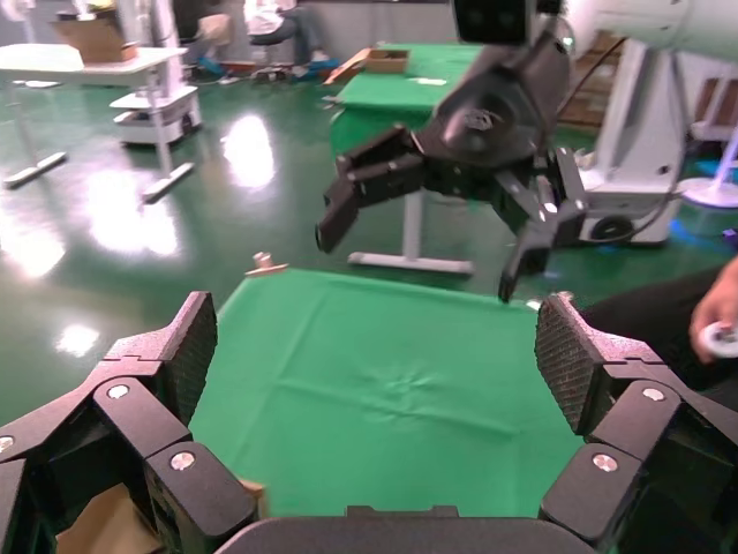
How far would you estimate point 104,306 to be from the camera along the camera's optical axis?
83.98 inches

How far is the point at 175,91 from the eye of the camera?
3.809 meters

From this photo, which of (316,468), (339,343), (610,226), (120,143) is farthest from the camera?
(120,143)

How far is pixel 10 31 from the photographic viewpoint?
4.797 meters

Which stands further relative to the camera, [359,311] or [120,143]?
[120,143]

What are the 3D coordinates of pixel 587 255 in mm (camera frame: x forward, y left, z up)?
(2431, -1036, 101)

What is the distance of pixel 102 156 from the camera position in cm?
352.4

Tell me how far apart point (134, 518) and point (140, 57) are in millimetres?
3046

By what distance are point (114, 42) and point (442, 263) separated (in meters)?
2.159

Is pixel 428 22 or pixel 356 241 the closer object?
pixel 356 241

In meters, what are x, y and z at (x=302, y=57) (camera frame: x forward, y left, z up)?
(5.183, 0.692, 2.277)

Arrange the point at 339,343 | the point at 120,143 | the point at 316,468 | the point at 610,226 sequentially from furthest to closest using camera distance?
the point at 120,143 > the point at 610,226 > the point at 339,343 > the point at 316,468

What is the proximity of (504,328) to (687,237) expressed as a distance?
7.393ft

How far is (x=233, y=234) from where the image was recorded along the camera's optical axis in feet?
8.786

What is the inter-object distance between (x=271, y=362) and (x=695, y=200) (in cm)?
295.4

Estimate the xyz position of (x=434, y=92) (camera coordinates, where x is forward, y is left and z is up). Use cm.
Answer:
(190.6, -24.3, 69.2)

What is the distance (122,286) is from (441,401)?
1.981m

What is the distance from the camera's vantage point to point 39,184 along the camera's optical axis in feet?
10.187

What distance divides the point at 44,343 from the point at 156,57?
1856mm

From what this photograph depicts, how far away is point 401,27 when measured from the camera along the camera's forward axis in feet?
15.998

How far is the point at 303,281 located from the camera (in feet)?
3.057

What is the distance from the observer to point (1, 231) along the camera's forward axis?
2608 mm

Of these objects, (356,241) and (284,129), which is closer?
(356,241)
